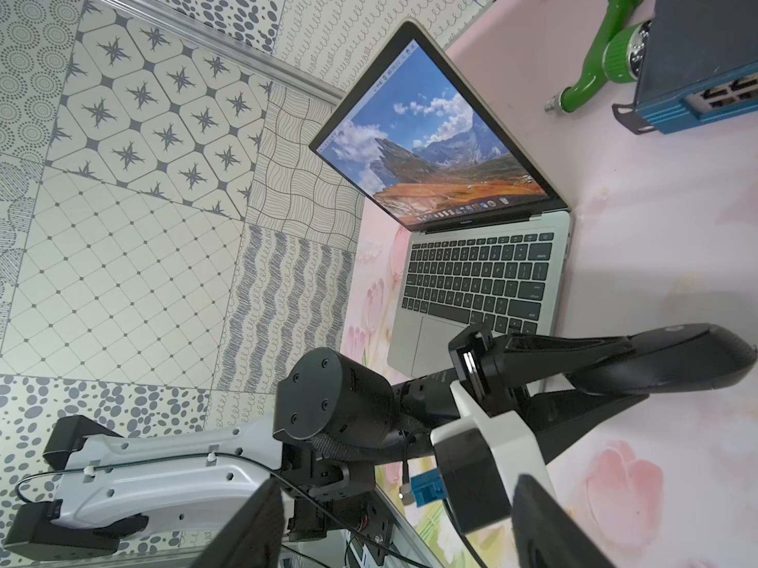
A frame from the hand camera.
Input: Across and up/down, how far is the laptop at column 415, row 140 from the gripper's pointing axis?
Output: In the gripper's frame, pointing the fingers straight at the laptop at column 415, row 140 calls for a shift of 1.7 cm right and 6.6 cm up.
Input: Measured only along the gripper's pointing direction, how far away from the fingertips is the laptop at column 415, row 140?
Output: That'd be 32.1 cm.
